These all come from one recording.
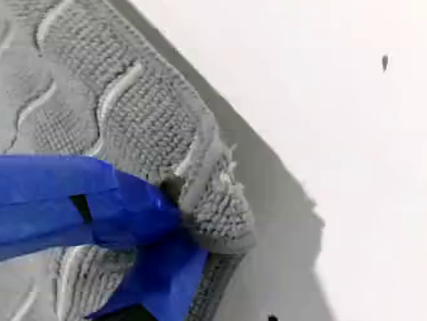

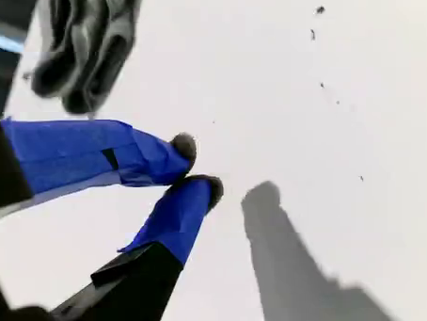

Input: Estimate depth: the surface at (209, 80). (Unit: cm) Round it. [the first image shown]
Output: 16
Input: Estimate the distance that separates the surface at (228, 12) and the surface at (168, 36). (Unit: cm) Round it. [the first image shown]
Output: 2
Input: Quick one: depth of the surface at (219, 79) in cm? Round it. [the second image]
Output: 19
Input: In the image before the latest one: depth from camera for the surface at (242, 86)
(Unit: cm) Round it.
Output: 15
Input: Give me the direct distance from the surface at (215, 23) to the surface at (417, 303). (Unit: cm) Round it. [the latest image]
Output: 14
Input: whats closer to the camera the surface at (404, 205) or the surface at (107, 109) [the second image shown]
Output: surface at (404, 205)
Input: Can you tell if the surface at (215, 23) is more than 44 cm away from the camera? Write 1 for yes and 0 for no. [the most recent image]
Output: 0
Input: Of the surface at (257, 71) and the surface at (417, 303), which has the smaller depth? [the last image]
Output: surface at (417, 303)
